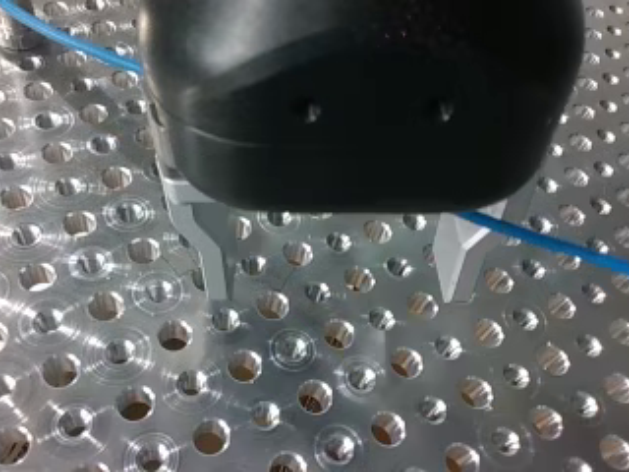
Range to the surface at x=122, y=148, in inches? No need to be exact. 7in.
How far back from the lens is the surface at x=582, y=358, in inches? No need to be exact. 7in.
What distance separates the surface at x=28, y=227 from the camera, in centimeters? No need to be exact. 17cm.
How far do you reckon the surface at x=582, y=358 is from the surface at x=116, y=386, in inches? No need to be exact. 5in.
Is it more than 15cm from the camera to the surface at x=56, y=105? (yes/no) Yes.
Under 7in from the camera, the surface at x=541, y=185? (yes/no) No.
